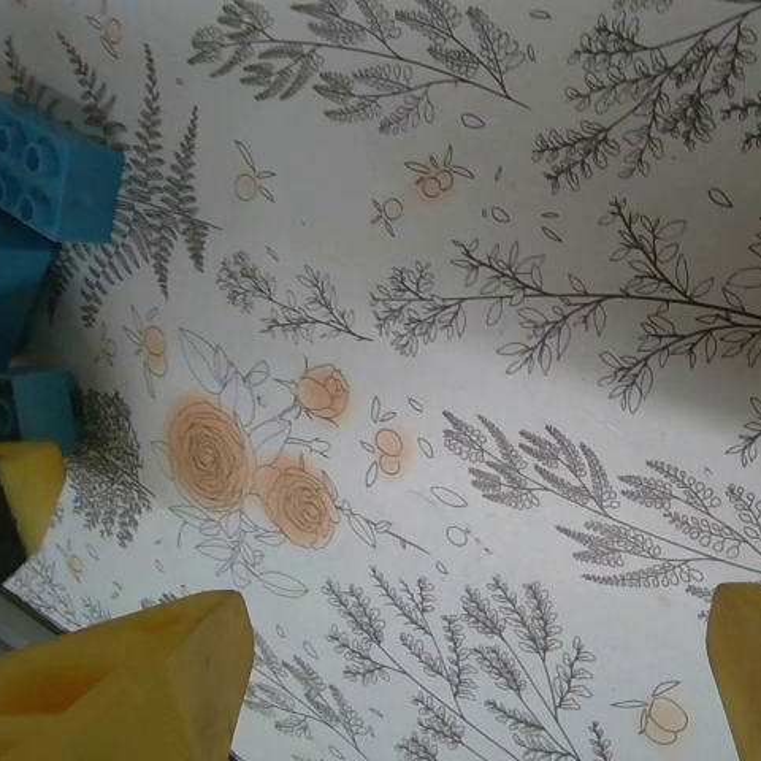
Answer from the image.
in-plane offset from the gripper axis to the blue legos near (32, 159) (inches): left: 5.5; up: 2.1
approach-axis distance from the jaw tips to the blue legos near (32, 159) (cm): 13.5
